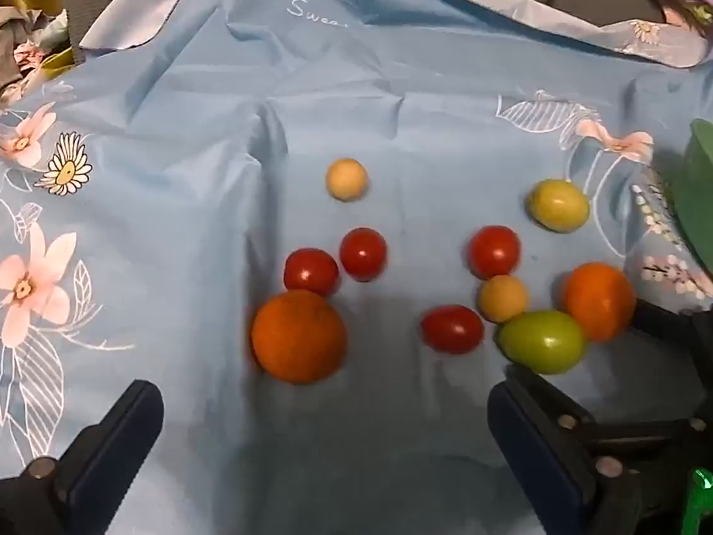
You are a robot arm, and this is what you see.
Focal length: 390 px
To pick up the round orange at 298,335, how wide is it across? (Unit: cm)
4.0cm
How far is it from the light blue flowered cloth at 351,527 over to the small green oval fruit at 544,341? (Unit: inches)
4.7in
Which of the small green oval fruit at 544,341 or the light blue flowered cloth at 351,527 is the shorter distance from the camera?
the light blue flowered cloth
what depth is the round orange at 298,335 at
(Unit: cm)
15.5cm
